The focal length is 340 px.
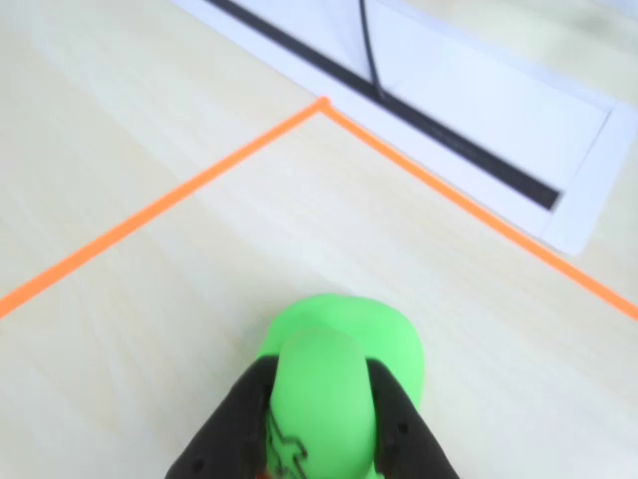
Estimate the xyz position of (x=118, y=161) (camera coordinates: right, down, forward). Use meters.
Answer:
(-0.094, -0.055, 0.189)

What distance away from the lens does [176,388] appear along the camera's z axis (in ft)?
0.424

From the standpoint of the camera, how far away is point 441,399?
0.430 feet

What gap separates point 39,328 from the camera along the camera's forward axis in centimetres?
13.9

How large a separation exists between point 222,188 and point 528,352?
0.160 meters

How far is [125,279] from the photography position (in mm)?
152

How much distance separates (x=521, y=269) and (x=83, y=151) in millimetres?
235

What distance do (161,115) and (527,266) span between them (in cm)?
21.7

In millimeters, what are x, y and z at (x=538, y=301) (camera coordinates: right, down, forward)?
(111, 18, 155)

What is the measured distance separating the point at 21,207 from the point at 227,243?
10.4cm

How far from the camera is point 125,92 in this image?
0.221 metres

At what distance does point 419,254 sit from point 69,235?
0.544ft

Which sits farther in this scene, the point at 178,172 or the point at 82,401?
the point at 178,172

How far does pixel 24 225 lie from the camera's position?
165mm

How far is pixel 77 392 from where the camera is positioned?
0.417 ft

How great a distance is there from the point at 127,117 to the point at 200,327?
0.146m

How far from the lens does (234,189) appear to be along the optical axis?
0.602 ft

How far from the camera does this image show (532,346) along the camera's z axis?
144 millimetres

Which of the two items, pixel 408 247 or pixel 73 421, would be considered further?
pixel 408 247

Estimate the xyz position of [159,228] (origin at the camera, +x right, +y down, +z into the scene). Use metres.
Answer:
(-0.064, -0.016, 0.168)

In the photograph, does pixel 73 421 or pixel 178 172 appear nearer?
pixel 73 421
